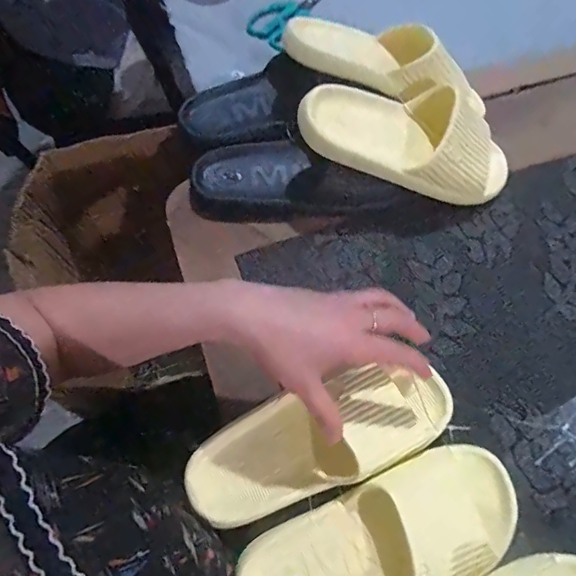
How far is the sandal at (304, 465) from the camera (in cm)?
42.7
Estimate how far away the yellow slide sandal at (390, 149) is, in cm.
50.5
